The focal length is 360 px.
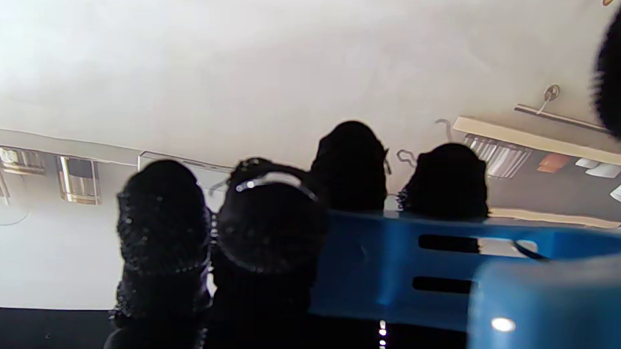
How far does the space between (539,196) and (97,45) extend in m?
0.95

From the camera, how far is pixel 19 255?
29.76 inches

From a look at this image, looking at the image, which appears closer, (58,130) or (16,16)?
(16,16)

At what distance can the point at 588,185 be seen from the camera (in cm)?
85.5

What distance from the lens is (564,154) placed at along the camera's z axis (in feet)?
2.57

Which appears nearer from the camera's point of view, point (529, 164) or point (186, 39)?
point (186, 39)

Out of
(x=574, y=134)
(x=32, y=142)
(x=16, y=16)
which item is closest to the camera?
(x=16, y=16)

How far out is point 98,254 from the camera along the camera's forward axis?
783 mm

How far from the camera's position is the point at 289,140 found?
66.6 centimetres

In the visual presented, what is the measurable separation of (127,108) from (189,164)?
0.13 m

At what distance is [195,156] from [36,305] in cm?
62.1

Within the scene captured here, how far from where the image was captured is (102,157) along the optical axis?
24.65 inches

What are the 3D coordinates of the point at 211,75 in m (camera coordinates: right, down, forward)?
(-0.152, -0.152, 0.581)

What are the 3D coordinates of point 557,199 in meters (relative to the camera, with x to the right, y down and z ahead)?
(0.624, 0.062, 0.878)

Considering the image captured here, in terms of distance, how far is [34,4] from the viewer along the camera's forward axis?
0.50 meters

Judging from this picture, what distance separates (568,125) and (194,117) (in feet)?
2.43

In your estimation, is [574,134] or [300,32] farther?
[574,134]

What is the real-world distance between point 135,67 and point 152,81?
28 millimetres

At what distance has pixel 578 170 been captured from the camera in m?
0.82

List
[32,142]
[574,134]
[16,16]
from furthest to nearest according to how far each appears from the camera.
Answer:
[574,134] → [32,142] → [16,16]

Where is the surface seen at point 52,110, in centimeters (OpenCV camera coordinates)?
(-39.4, -9.7, 58.1)

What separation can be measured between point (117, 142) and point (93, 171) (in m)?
0.07

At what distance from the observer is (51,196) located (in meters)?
0.66
